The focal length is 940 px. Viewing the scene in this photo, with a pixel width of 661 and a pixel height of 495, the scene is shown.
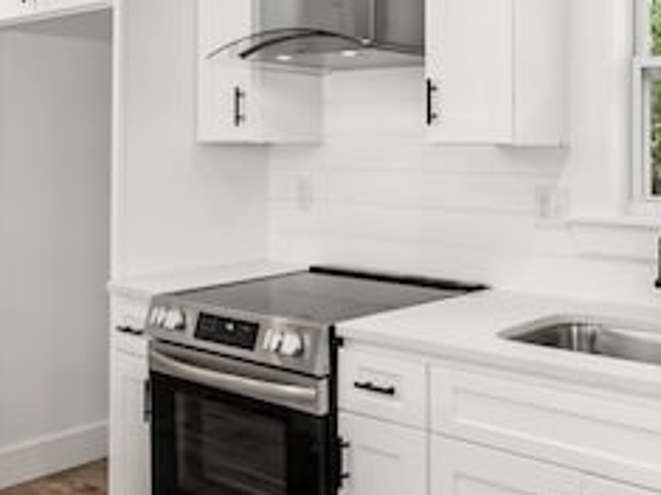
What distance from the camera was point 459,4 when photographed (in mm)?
2595

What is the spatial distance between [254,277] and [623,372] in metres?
1.70

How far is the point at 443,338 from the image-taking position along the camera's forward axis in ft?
7.39

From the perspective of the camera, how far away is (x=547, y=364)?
6.56 feet

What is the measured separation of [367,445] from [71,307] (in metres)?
2.28

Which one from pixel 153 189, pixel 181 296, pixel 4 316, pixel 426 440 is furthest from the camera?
pixel 4 316

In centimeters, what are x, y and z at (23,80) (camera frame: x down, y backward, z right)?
(-71, -420, -123)

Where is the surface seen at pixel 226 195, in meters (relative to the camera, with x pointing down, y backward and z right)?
(-0.21, -3.73, -0.37)

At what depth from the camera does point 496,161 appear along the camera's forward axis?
2909 mm

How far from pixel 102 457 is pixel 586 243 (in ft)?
8.87

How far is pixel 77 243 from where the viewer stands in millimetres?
4417

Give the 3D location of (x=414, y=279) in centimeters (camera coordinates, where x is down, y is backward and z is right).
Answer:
(10, -313, 29)

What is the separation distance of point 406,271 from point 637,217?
0.93m

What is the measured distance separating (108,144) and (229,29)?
125 centimetres

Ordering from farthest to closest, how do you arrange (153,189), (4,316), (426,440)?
(4,316) > (153,189) > (426,440)

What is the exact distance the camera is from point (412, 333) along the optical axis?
233cm

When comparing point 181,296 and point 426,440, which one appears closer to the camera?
point 426,440

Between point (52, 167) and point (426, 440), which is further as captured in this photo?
point (52, 167)

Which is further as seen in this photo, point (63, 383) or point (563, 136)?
point (63, 383)

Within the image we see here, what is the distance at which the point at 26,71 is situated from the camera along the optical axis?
166 inches

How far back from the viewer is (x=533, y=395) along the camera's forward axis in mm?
2046

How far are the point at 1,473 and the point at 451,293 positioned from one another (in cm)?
223

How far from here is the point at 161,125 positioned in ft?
11.5
